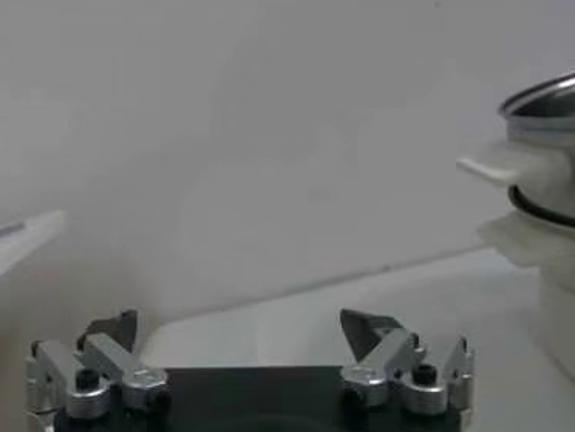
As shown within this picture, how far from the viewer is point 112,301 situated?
714 mm

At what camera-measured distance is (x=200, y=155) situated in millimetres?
662

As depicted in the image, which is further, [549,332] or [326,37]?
[326,37]

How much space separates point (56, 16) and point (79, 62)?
0.06 m

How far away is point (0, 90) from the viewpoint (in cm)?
61.4

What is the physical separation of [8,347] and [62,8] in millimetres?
502

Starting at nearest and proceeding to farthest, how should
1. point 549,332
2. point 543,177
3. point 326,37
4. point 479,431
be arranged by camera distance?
point 543,177 < point 479,431 < point 549,332 < point 326,37

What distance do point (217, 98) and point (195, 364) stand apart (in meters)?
0.33

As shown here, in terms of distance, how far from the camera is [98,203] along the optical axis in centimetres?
66.9

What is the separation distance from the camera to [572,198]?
0.35 m

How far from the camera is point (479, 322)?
55.0 cm

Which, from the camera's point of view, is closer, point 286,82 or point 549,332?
point 549,332

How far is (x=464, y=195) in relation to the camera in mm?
706

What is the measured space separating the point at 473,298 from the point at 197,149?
0.37 metres

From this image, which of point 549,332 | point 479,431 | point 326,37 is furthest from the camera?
point 326,37

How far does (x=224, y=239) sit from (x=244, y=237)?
2.8 cm

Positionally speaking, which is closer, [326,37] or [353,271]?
[326,37]

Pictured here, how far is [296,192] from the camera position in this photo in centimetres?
68.8

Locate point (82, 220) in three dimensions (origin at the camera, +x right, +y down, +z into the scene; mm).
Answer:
(-285, 7, 674)

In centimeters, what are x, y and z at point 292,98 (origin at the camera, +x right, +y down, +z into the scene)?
(0.5, -15.0, 65.2)

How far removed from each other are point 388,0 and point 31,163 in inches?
19.87

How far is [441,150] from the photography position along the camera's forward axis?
2.256 ft

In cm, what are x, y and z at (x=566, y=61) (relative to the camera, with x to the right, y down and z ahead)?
(33.9, -19.1, 67.0)
